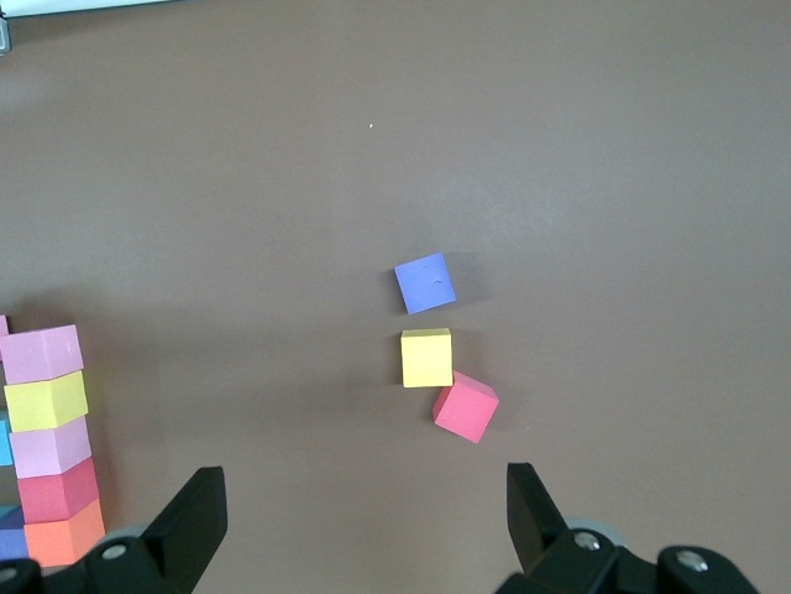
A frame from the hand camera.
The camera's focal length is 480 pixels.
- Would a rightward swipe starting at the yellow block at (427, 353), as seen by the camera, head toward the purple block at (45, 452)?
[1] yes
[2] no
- 2
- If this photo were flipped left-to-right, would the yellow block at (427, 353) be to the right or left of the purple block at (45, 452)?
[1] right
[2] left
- 2
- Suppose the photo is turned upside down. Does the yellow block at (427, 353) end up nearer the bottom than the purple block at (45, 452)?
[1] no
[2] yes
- 2
